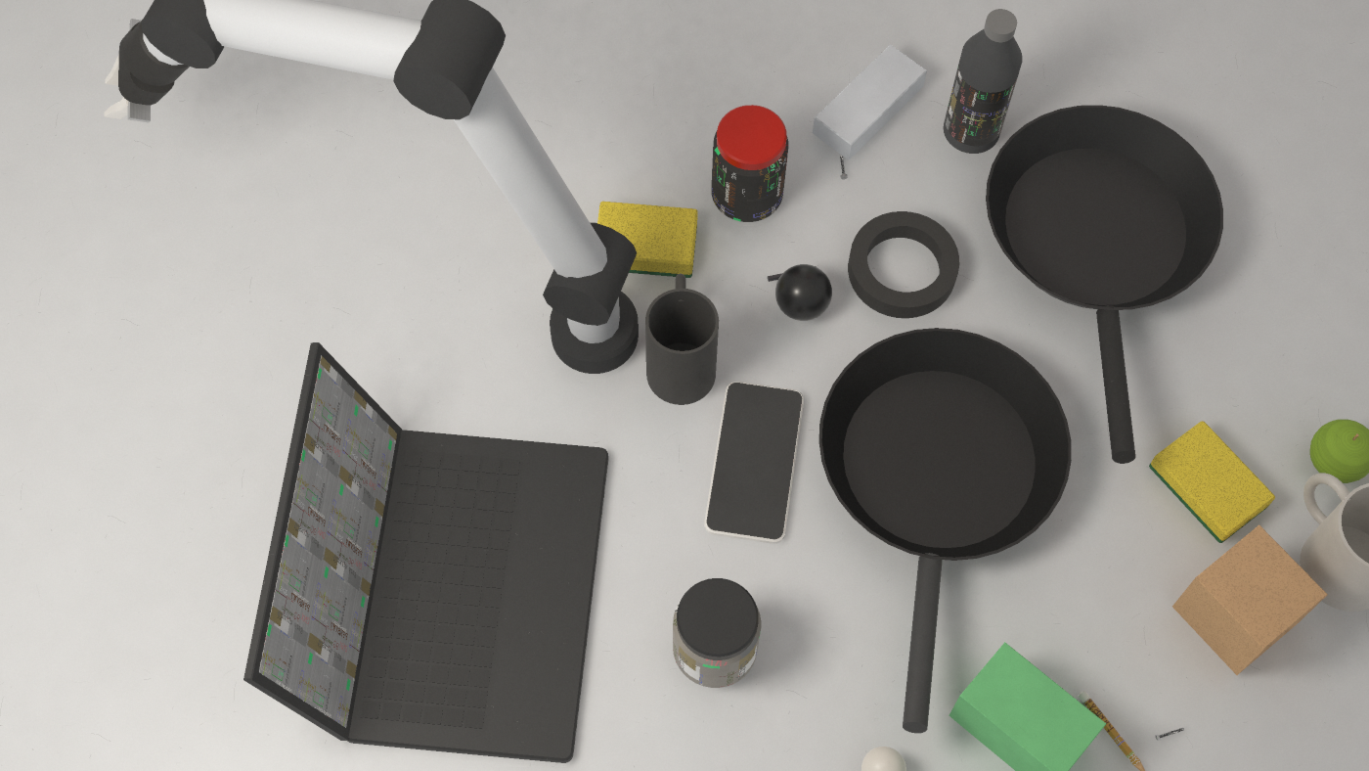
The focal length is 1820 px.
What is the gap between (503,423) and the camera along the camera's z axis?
177.9 cm

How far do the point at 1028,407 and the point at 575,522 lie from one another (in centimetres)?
45.4

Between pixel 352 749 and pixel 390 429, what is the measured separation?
11.93 inches

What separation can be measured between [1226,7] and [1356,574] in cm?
68.9

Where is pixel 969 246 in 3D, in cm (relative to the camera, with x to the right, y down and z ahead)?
(29.3, -14.3, 186.8)

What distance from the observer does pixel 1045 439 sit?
1.755m

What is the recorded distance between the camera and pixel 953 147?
1918 millimetres

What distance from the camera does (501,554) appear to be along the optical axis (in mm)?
1708

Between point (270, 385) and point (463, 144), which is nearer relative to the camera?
point (270, 385)

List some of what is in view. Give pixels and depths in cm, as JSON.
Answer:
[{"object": "mug", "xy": [1332, 547], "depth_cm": 164.4}]

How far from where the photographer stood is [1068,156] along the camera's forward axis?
1910 millimetres

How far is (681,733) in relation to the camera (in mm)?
1651

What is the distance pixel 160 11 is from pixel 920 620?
83.8cm

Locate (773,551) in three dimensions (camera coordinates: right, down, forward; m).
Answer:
(0.085, 0.157, 1.726)

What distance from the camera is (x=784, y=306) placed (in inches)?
70.74

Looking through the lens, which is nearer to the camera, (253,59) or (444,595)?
(444,595)

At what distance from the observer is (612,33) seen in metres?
1.975

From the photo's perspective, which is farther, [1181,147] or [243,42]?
[1181,147]
